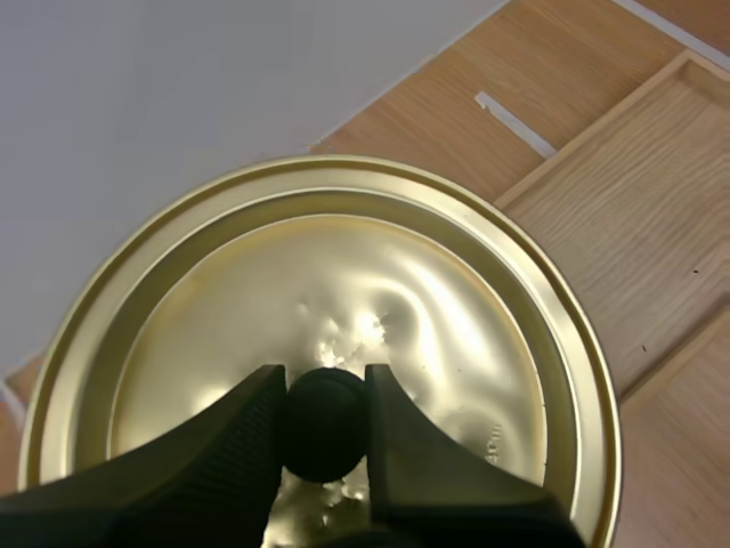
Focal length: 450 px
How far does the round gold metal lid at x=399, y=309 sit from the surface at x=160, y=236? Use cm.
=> About 8.2 centimetres.
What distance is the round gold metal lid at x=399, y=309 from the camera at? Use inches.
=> About 5.7 inches.
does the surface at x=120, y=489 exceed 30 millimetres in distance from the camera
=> Yes.
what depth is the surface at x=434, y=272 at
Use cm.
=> About 14.7 centimetres.
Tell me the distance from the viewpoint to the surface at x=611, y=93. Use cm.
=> About 36.7 centimetres.
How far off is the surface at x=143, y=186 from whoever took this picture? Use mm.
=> About 387 millimetres.
